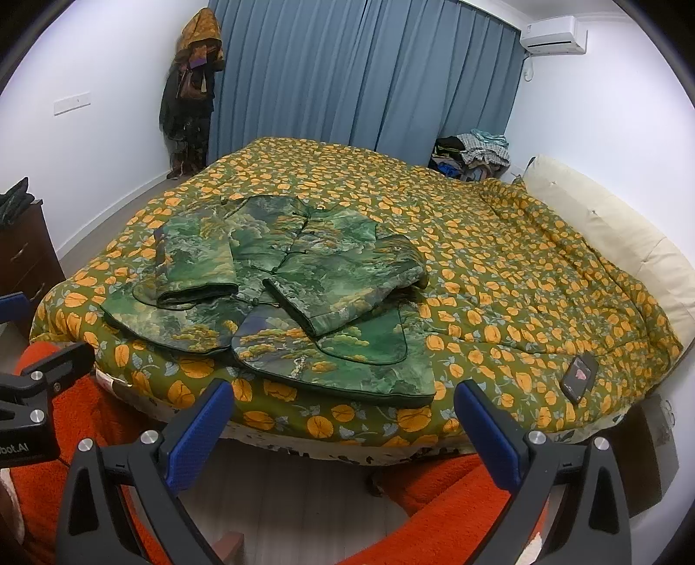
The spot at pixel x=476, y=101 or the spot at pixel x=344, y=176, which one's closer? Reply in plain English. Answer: It looks like the spot at pixel x=344, y=176 is nearer.
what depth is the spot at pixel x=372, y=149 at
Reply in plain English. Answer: Close to 2.244 m.
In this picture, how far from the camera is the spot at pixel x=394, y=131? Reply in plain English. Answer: Close to 2.075 m.
